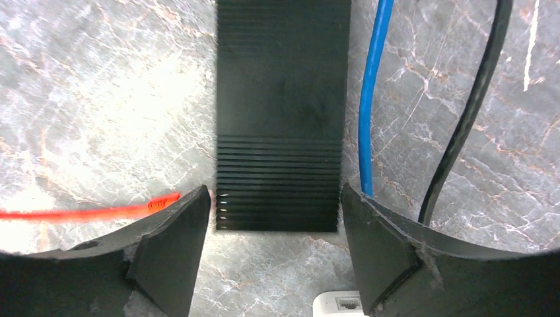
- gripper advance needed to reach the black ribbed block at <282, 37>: 55 mm
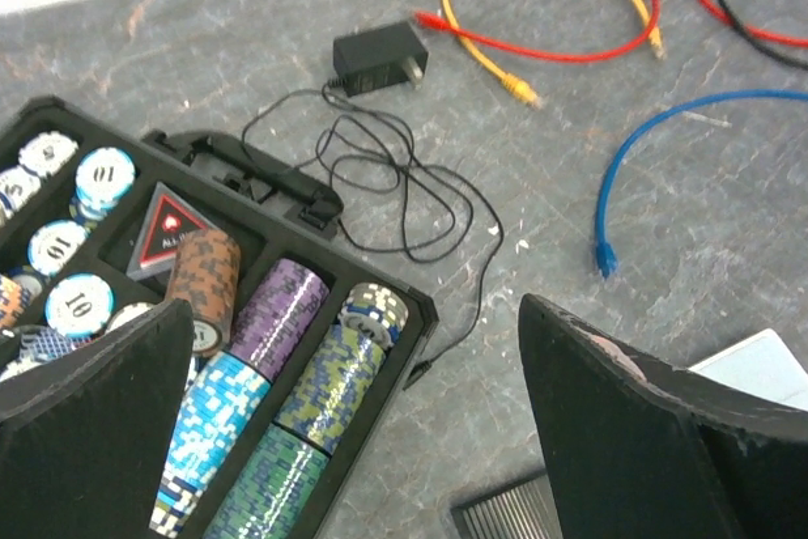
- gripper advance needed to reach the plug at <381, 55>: 342 mm
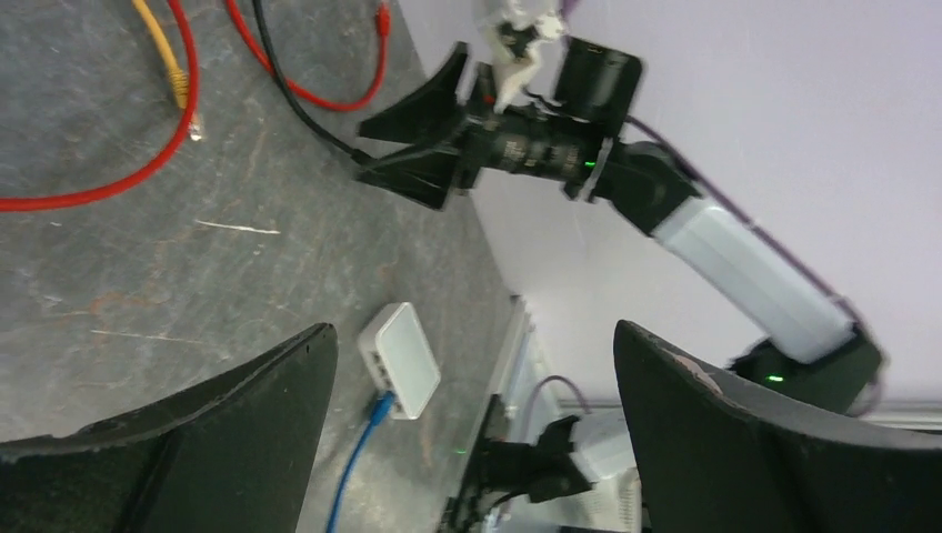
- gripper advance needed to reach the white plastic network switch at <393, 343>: 154 mm
